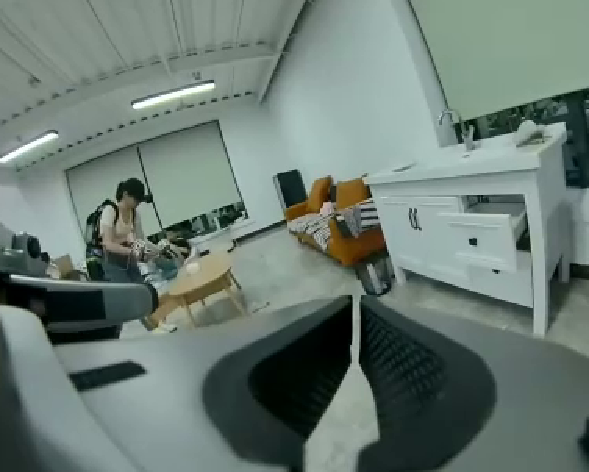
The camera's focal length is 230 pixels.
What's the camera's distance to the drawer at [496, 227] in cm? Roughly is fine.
58
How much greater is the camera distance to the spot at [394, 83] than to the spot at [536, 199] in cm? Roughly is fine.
85
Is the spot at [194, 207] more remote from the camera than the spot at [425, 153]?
yep
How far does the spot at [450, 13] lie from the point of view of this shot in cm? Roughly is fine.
82
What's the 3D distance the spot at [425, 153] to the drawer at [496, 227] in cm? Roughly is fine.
102
